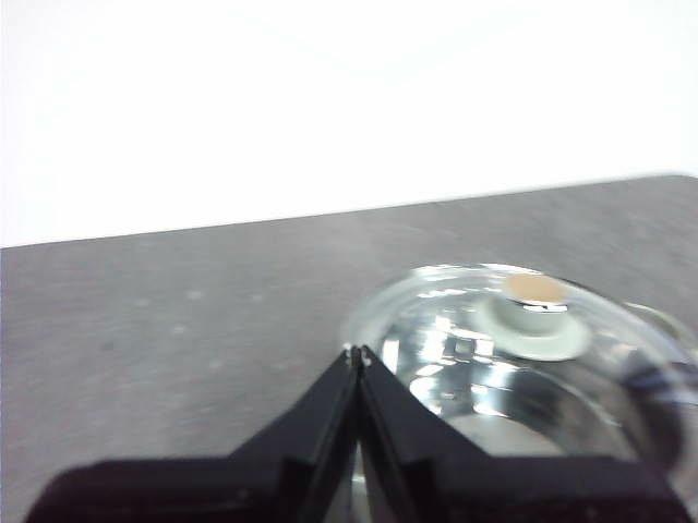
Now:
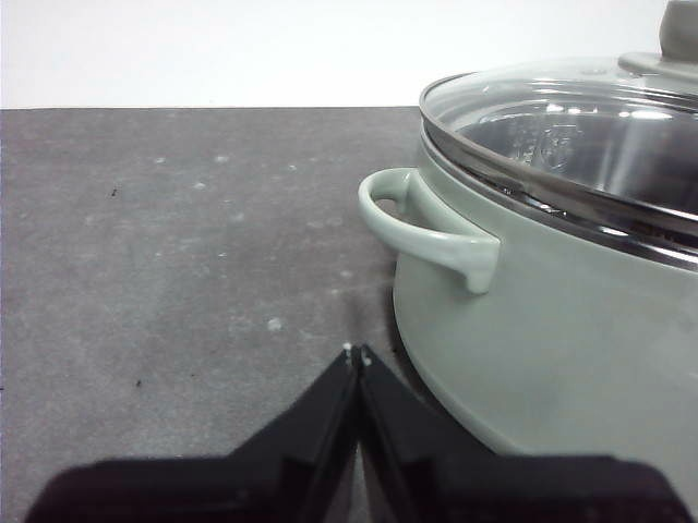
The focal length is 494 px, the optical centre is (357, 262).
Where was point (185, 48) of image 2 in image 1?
[153, 180]
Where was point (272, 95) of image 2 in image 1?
[233, 209]
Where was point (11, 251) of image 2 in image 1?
[26, 422]
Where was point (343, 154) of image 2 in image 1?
[298, 274]
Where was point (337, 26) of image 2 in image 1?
[286, 149]
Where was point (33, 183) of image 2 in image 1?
[31, 340]
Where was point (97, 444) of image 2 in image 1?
out of view
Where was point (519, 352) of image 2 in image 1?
out of view
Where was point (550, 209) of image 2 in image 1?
hidden
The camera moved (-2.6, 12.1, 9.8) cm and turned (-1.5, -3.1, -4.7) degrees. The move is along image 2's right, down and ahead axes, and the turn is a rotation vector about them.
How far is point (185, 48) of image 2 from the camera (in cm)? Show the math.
Same point in image 1: (153, 180)
Lens distortion: small
Corrected for the turn = (153, 180) rotated by (1.5, 3.1, 4.7) degrees = (190, 153)
Parallax in y = 153 - 48 = 105 px
Pixels from centre = 153 - 262 = -109 px
Depth = (focal length × move down - pixels from centre × move ahead) / parallax = (494 × 12.1 - (-109) × 9.8) / 105 = (5977.4 - (-1068.2)) / 105 = 7045.6 / 105 = 67.1 cm
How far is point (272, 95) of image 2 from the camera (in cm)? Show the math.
Same point in image 1: (233, 209)
Lens distortion: small
Corrected for the turn = (233, 209) rotated by (1.5, 3.1, 4.7) degrees = (266, 188)
Parallax in y = 188 - 95 = 93 px
Pixels from centre = 188 - 262 = -74 px
Depth = (focal length × move down - pixels from centre × move ahead) / parallax = (494 × 12.1 - (-74) × 9.8) / 93 = (5977.4 - (-725.2)) / 93 = 6702.6 / 93 = 72.1 cm
